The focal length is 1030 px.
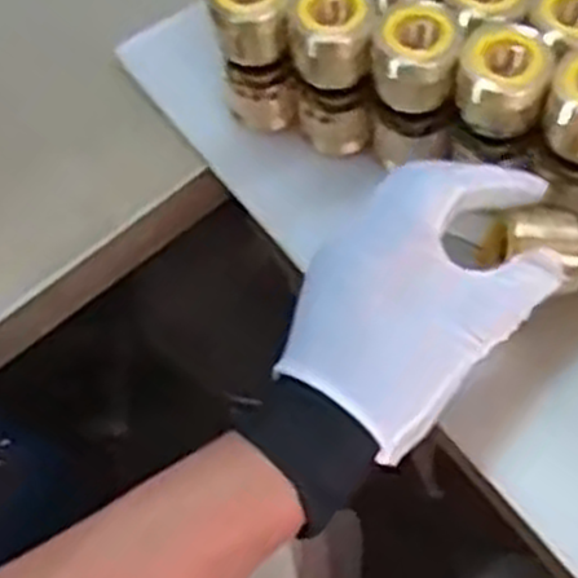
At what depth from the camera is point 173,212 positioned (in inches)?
21.84

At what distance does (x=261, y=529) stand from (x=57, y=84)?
41.3 cm

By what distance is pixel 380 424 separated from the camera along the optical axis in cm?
39.4

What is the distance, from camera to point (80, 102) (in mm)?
710

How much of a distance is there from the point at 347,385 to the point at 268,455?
0.04 metres

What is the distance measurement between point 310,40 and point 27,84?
0.966 ft

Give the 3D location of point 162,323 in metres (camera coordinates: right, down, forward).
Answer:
(-0.148, 0.040, 1.220)

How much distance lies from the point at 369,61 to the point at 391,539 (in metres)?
0.77

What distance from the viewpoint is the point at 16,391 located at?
118.9 centimetres

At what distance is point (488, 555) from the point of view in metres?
1.14

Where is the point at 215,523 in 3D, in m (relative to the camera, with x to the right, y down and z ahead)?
(-0.027, 0.087, 0.390)

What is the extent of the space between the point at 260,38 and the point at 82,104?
0.25 metres

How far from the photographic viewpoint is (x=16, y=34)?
0.70m

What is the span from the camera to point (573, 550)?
441 mm

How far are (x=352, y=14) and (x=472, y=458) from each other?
0.21 metres

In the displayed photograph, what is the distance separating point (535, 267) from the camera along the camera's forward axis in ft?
1.41

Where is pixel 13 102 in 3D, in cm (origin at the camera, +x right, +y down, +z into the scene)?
(-18.4, -12.5, 69.8)

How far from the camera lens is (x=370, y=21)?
18.42 inches
